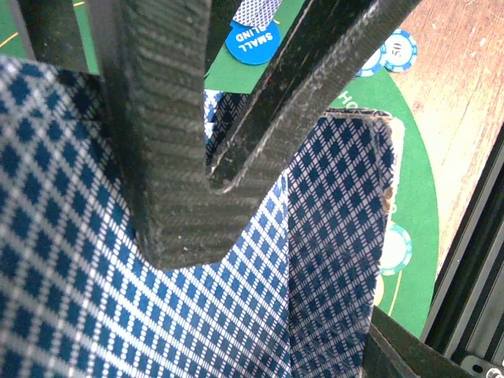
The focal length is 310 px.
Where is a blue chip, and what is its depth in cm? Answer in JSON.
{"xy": [253, 45], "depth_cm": 26.7}
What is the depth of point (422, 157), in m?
0.287
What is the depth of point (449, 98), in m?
0.293
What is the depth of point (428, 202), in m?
0.288
